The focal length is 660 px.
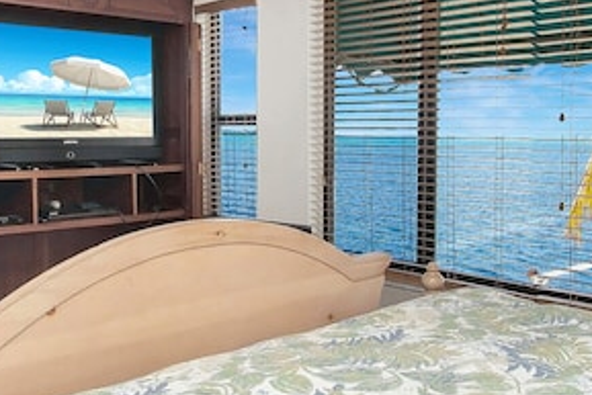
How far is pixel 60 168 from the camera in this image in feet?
10.9

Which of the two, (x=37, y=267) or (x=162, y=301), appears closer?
(x=162, y=301)

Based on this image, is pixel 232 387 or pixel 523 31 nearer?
pixel 232 387

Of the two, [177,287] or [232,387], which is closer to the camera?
[232,387]

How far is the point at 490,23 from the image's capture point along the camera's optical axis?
8.63ft

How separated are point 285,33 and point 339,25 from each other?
14.6 inches

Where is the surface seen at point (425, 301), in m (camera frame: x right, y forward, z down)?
(0.39, 2.04, 0.31)

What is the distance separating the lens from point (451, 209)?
9.49ft

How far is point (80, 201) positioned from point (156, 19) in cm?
106

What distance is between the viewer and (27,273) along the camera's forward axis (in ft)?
11.7

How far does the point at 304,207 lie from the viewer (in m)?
3.48

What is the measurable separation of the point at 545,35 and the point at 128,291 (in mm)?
1806

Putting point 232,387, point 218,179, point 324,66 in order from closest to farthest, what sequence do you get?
point 232,387 < point 324,66 < point 218,179

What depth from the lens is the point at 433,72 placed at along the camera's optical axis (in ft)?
9.43

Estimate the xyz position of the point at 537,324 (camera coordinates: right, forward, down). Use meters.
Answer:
(0.65, 1.83, 0.34)

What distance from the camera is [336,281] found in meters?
2.19

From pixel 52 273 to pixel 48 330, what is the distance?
0.13 meters

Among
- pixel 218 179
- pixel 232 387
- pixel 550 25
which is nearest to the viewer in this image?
pixel 232 387

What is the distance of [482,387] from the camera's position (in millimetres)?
1383

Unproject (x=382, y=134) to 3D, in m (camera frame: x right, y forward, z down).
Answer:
(0.41, 3.11, -0.31)

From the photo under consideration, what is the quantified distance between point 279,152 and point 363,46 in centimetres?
80

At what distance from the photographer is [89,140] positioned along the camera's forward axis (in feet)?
11.5

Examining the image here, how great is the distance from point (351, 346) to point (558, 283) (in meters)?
1.27
